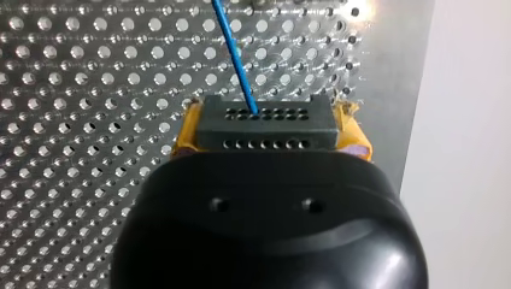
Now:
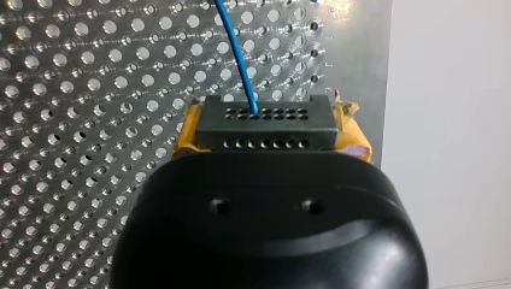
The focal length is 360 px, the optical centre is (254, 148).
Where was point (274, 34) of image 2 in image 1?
[312, 44]
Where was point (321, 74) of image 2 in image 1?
[353, 86]
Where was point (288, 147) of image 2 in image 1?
moved
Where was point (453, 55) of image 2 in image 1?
[484, 79]
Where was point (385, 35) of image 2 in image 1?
[419, 54]
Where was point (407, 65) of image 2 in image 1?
[438, 85]
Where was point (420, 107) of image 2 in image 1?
[445, 127]
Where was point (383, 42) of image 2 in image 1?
[417, 61]
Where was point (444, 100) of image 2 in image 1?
[470, 122]
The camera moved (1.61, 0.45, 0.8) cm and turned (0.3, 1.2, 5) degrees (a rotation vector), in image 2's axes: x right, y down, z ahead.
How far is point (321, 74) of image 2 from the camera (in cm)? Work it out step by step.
Match in image 1: (353, 86)
Lens distortion: small
With the camera's turn undone = (353, 86) rotated by (-0.3, -1.2, -5) degrees = (339, 80)
Disparity in x = 339 - 321 = 18 px
Pixels from centre = 339 - 254 = 85 px
Depth = (focal length * move right - pixels from centre * move ahead) / disparity = (360 * 1.61 - 85 * 0.8) / 18 = (579.6 - 68) / 18 = 511.6 / 18 = 28.4 cm
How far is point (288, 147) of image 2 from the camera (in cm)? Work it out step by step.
Match in image 1: it moved, so can't triangulate
Depth: about 11.1 cm
